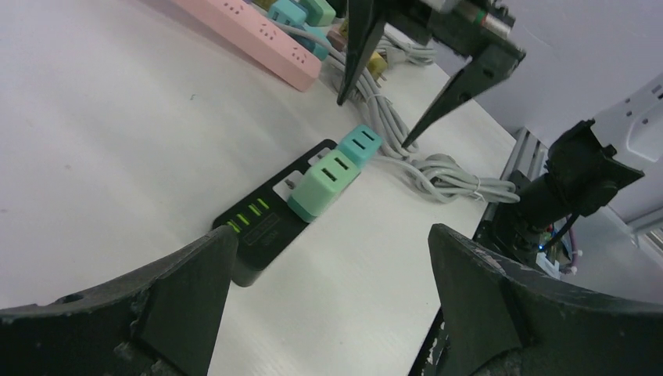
Camera distance of the spot at (x=115, y=354)?
Answer: ~6.7 cm
What distance separates the spot at (x=437, y=123) from the camera?
Answer: ~53.1 cm
Tell which is farther away: the spot at (x=572, y=204) or the spot at (x=238, y=113).
Answer: The spot at (x=572, y=204)
I need to know if the spot at (x=413, y=77) is closer than 32 cm to the camera.
Answer: No
